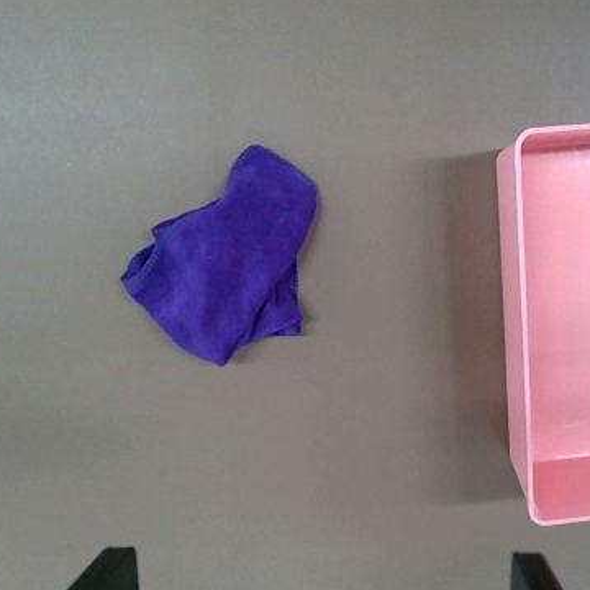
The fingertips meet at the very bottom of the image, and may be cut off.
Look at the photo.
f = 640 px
Counting only the direction the gripper points, the purple-blue cloth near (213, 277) is ahead of the jaw tips by 38.4cm.
In the end effector frame, the vertical misalignment between the approach axis and the purple-blue cloth is 6.3cm up.
To bring the tool in line with the purple-blue cloth, nudge it left.
